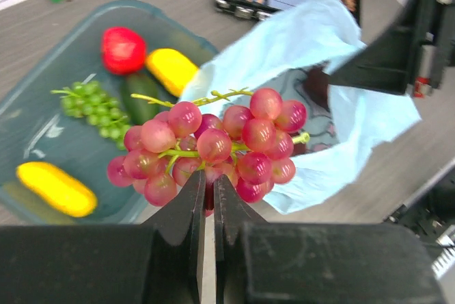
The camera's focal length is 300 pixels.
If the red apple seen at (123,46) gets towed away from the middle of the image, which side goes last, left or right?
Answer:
right
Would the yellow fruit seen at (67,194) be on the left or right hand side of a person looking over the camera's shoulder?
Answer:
left
